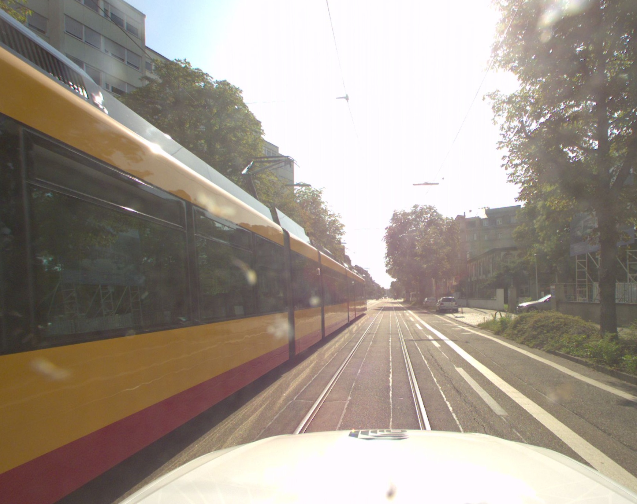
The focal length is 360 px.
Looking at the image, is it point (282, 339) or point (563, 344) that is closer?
point (282, 339)

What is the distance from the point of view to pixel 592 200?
7936 mm

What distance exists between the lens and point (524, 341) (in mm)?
10363

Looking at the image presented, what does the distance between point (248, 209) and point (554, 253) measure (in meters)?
30.1

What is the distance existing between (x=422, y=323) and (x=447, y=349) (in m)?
9.97

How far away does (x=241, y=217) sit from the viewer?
5527mm

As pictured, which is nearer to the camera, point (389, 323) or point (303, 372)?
point (303, 372)

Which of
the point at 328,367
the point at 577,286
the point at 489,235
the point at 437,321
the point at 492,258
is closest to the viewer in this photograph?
the point at 328,367

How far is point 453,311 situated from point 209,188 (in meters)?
32.1

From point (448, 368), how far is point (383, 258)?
55.2 m

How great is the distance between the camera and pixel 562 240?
2790 centimetres

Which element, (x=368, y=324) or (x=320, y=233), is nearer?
(x=368, y=324)

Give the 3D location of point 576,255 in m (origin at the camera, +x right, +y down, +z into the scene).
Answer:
(13.57, 0.08, 17.06)

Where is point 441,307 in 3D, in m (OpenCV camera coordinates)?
(10.93, 4.82, 30.00)

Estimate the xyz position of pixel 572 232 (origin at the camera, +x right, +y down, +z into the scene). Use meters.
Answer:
(13.58, -1.15, 17.47)

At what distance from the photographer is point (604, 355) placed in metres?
6.52

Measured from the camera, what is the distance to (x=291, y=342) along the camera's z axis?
734cm

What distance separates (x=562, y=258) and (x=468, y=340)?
23805mm

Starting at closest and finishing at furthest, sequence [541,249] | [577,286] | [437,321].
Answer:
[577,286], [437,321], [541,249]

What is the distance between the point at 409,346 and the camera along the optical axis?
1002 cm

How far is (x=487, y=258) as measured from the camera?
52.8 m

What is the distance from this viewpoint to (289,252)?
807cm

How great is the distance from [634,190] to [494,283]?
37037 mm
